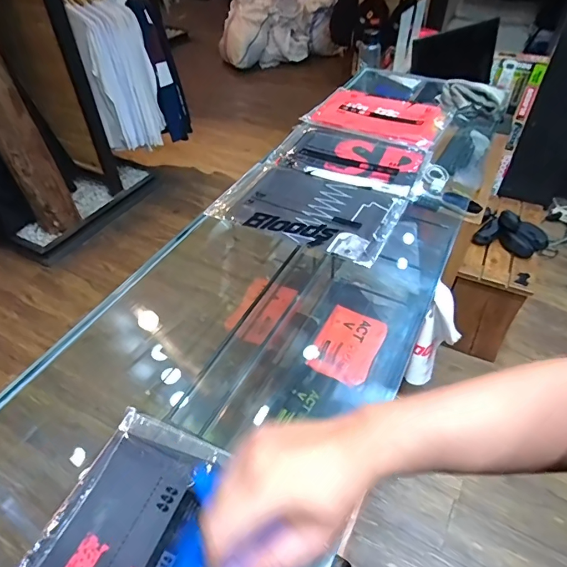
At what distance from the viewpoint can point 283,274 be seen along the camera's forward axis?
1.57 metres

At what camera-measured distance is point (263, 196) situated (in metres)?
0.75

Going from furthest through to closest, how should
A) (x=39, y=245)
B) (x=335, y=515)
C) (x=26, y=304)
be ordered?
(x=39, y=245) → (x=26, y=304) → (x=335, y=515)

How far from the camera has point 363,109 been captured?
3.351 feet

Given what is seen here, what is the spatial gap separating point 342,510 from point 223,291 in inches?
76.50

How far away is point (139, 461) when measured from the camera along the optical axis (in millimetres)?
414

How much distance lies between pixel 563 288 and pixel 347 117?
2058 mm

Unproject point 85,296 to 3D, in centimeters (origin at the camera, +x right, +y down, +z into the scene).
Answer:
(-111.4, 7.3, 233.8)

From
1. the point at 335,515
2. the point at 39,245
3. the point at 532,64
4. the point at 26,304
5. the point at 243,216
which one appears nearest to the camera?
the point at 335,515

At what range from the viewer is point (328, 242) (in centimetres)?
65.1

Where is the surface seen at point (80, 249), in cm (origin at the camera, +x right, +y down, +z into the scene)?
(-124.1, -20.5, 254.1)

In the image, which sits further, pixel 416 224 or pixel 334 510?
pixel 416 224

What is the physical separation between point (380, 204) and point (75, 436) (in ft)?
5.30

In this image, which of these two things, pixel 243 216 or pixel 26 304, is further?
pixel 26 304

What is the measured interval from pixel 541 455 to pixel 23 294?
2613 mm

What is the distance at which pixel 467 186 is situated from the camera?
150.3 centimetres

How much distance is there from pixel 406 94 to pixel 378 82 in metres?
0.17

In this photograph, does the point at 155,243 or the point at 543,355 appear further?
the point at 155,243

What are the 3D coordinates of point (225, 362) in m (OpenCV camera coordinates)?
(-0.198, 0.269, 1.418)

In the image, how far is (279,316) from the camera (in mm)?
1618

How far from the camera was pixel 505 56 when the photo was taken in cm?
193.4

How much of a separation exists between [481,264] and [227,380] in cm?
111.0

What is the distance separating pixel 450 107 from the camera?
3.314 feet
